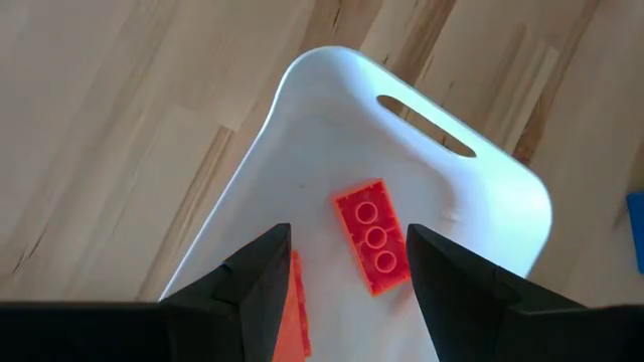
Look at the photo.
Input: I'd like the real length of the red block at [363, 205], please. Report lengths in inches. Digits only.
Output: 2.5
Input: At what distance from the camera does the red block at [363, 205] appear? Report lengths in inches. Digits only.
Output: 7.6
Input: How wide is the red block at [363, 205] from the gripper's point of view? Report lengths in inches. Digits only.
Output: 1.2
